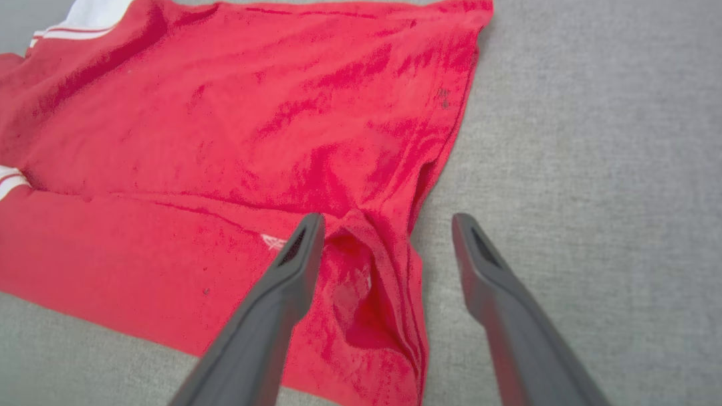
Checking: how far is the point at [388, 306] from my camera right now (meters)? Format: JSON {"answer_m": 0.142}
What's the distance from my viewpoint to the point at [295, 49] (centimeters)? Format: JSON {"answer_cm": 22.1}
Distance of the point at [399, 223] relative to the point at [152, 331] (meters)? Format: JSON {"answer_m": 0.145}
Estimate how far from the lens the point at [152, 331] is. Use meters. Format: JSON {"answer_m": 0.179}
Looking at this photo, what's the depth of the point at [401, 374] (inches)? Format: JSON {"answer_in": 5.2}
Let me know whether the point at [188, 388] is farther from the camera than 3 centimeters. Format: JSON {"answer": true}
